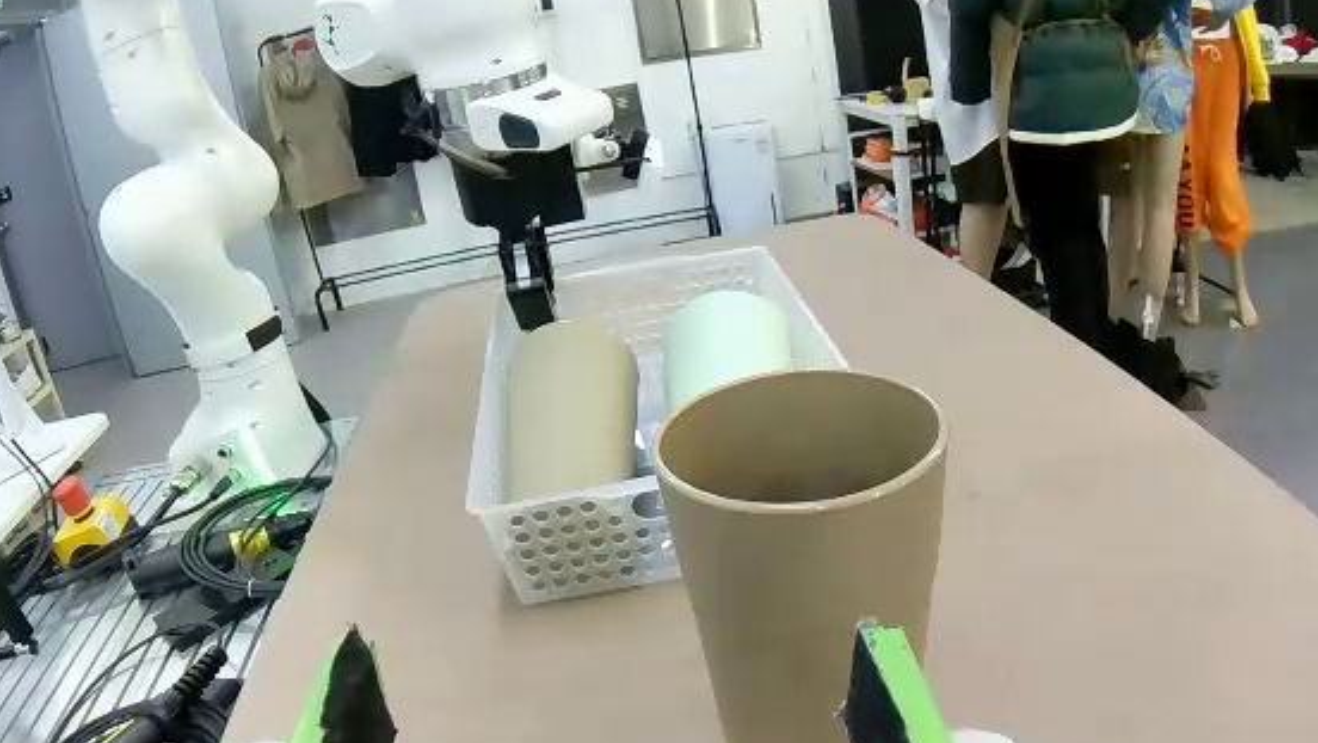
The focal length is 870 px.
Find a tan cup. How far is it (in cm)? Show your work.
Pixel: (569, 407)
Edges: (507, 412), (636, 412)
Apparent size = 636 - 507 = 129 px
Actual size ≈ 7.1 cm
Depth = focal length × actual size / apparent size = 870 × 7.1 / 129 = 47.9 cm
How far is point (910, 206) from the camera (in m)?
2.849
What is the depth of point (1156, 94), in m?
1.735
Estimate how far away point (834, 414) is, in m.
0.269
